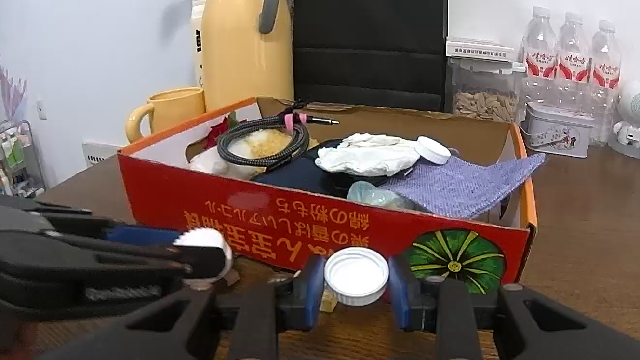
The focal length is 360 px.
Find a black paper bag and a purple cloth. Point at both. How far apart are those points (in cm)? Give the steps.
Black paper bag: at (370, 14), depth ~ 52.7 cm
Purple cloth: at (462, 185), depth ~ 24.4 cm
Gap in the image plane ~ 26.8 cm
Depth gap = 52.7 - 24.4 = 28.3 cm
Distance = sqrt(gap in the image plane**2 + depth gap**2) = sqrt(26.8**2 + 28.3**2) = 39.0 cm
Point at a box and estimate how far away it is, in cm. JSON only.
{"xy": [173, 178], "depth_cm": 24.4}
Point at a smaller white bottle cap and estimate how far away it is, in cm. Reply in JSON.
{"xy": [357, 277], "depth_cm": 14.3}
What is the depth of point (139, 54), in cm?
82.7
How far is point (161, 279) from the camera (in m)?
0.120
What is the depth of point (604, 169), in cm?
43.9
